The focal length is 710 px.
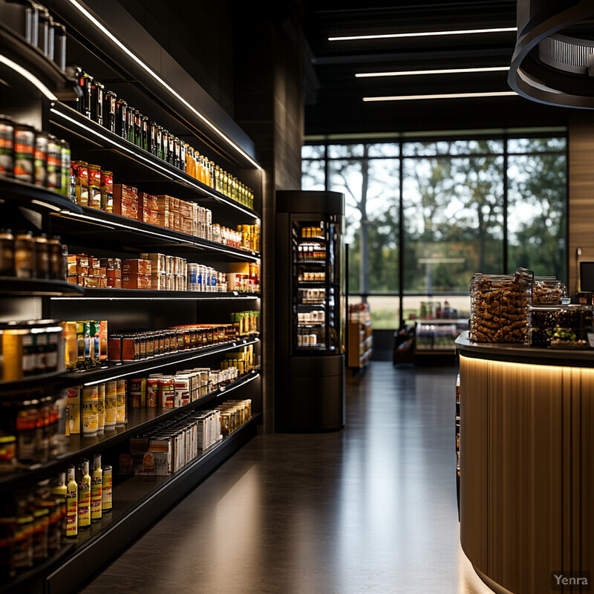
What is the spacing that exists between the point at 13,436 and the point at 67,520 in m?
0.90

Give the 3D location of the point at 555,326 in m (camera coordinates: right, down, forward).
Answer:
(1.15, 0.13, 3.16)

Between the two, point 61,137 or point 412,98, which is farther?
point 412,98

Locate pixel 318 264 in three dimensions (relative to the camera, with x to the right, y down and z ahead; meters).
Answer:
(0.24, -0.35, 7.71)

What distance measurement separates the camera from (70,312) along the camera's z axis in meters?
4.46

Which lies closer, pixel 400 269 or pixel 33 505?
pixel 33 505

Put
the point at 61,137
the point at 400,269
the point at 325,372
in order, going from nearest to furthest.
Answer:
the point at 61,137
the point at 325,372
the point at 400,269

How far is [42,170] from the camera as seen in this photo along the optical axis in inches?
111

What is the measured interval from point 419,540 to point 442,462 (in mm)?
2090

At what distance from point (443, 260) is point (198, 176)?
11.4m

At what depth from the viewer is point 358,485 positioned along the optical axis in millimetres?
5414

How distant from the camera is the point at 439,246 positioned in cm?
1623

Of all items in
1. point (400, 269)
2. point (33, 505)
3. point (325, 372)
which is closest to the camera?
point (33, 505)

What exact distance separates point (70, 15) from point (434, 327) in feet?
41.7

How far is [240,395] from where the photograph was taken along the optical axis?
7.40 metres

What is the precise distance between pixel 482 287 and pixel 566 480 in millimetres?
1083

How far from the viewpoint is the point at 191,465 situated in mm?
5176

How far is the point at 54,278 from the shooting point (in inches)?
115

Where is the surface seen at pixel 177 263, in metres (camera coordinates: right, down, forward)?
(-0.87, -0.24, 5.12)

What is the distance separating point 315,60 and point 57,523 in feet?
29.7

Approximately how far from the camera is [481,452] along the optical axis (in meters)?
3.35

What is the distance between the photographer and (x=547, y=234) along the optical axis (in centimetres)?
1555
